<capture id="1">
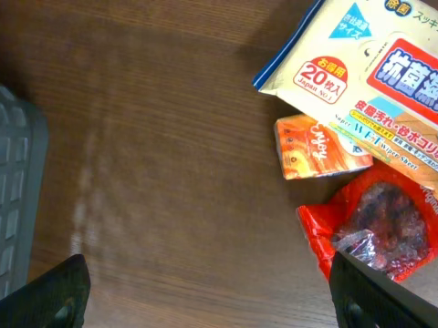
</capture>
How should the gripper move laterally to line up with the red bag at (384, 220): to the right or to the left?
Right
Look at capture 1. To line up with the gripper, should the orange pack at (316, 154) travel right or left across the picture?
Left
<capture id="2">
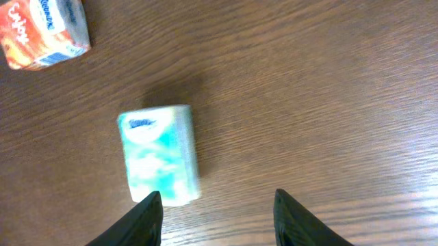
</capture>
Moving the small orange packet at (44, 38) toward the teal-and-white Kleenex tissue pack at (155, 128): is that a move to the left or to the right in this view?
Right
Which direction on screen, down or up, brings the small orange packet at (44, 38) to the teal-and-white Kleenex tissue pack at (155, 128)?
Down
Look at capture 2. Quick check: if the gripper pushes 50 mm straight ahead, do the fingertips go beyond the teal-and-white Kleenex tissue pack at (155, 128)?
No
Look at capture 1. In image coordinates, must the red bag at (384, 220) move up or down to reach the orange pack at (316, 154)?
Up
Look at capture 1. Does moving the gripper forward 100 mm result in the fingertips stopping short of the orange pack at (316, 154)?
Yes
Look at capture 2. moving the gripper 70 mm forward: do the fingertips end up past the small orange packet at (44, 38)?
No
